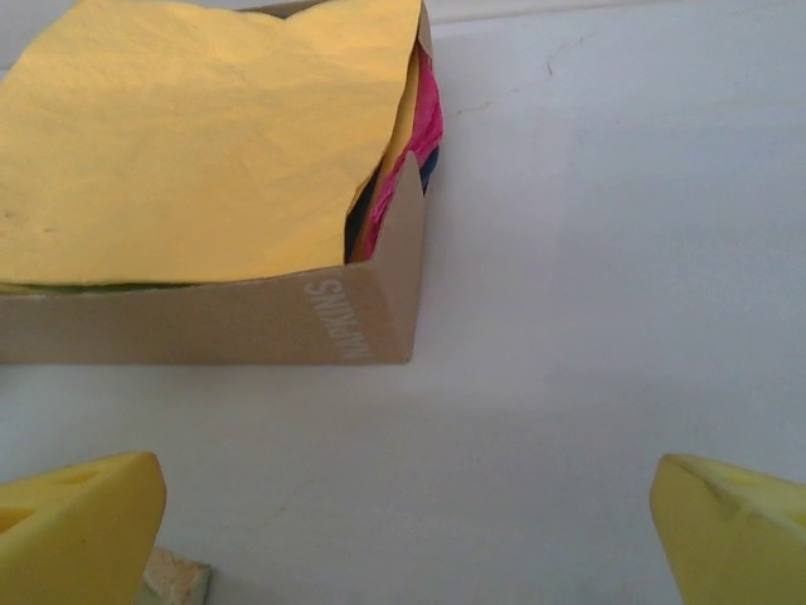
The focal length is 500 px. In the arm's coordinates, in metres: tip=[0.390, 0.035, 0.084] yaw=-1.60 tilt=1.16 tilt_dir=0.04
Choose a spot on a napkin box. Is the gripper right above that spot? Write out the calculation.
Napkin box: at (252, 322)
Going straight down, the gripper lands at: (442, 562)
Offset right in the picture ≈ -0.062 m
Offset up in the picture ≈ 0.073 m
Picture right, in the arm's axes = (cos(yaw), sin(yaw)) = (cos(-1.60), sin(-1.60)) = (-0.029, -1.000)
Picture up, in the arm's axes = (-sin(yaw), cos(yaw)) = (1.000, -0.029)
Move = offset right × picture right + offset up × picture up = -0.062 × (-0.029, -1.000) + 0.073 × (1.000, -0.029) = (0.075, 0.060) m
New position = tip + move = (0.390, 0.035) + (0.075, 0.060) = (0.465, 0.095) m
Length of the move = √(0.075² + 0.060²) = 0.096 m
Lined up (within 0.02 m)? 0.096 ≥ 0.02, so no
